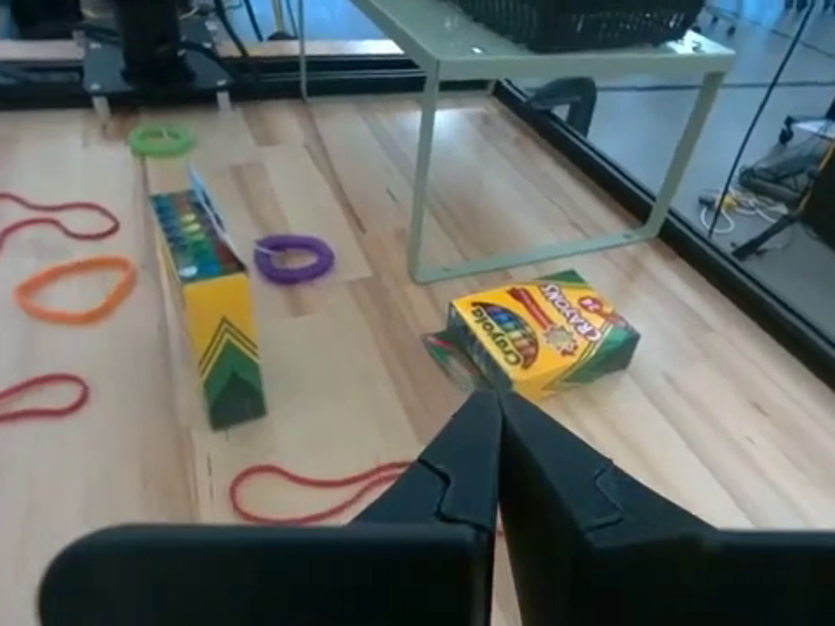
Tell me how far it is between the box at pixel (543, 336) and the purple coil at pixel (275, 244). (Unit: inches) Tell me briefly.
Approximately 7.8 inches.

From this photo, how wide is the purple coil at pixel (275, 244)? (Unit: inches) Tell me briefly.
The purple coil at pixel (275, 244): about 2.1 inches.

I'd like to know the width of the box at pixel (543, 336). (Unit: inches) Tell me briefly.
About 4.0 inches across.

